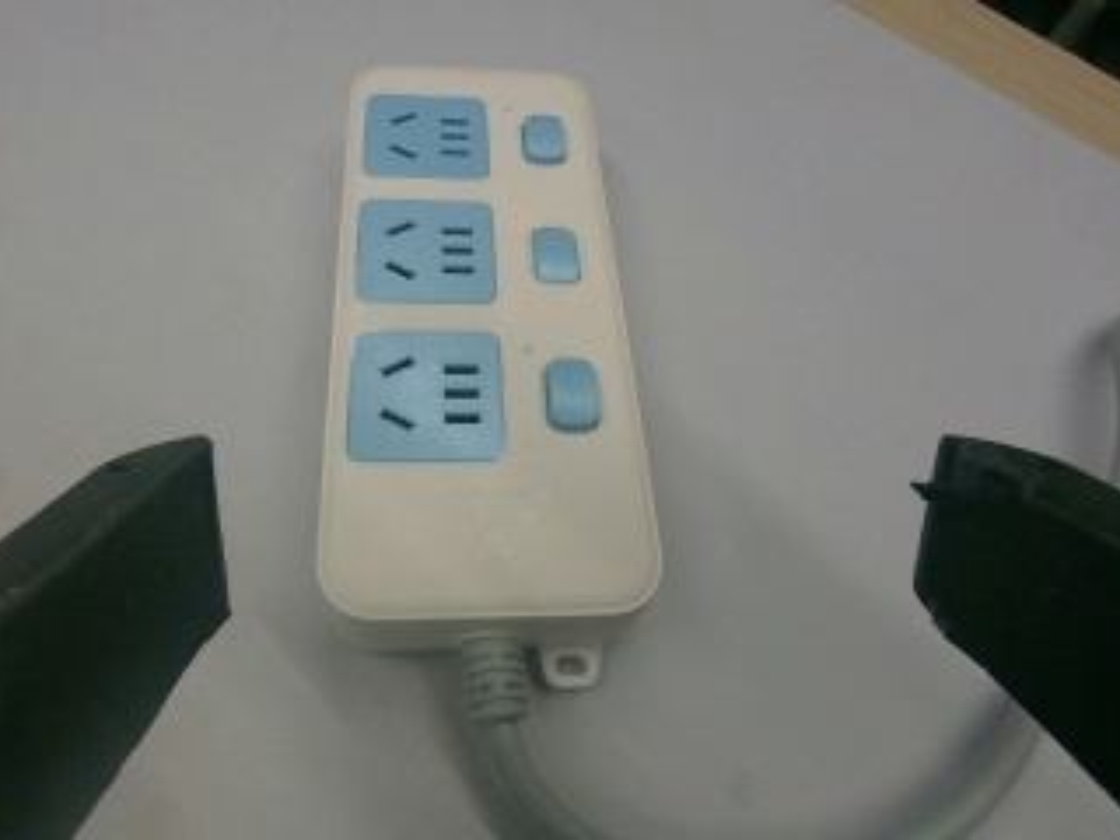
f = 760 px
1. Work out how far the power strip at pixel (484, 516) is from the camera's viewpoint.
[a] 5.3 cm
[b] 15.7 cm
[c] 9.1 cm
[b]
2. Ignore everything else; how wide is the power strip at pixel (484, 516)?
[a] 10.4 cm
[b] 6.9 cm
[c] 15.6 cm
[b]
